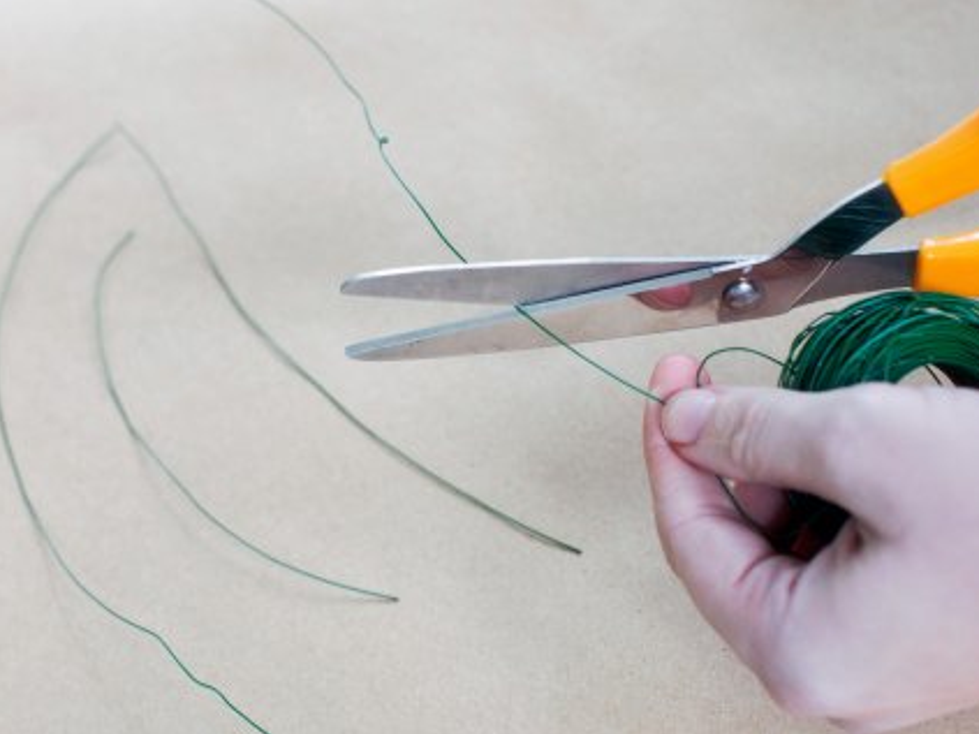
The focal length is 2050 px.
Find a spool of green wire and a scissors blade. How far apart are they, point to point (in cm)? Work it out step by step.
Spool of green wire: pixel (903, 357), depth: about 44.1 cm
Scissors blade: pixel (653, 311), depth: about 44.4 cm
Gap across the image: about 5.5 cm
Depth gap = 44.4 - 44.1 = 0.3 cm
Straight-line distance = sqrt(gap across the image^2 + depth gap^2) = sqrt(5.5^2 + 0.3^2) = 5.5 cm
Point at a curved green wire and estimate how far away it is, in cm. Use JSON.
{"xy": [75, 575], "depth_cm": 47.1}
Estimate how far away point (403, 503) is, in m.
0.478
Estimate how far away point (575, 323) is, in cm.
44.3
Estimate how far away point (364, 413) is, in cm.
49.2
